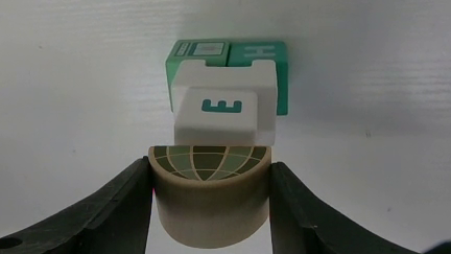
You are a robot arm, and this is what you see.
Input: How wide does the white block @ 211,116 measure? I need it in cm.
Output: Approximately 3.0 centimeters.
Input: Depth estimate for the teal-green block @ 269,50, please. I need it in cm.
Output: 20.9 centimeters.
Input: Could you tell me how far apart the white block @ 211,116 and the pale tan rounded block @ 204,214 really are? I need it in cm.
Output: About 3.7 centimeters.
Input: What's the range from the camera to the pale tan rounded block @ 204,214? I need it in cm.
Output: It's 13.2 centimeters away.
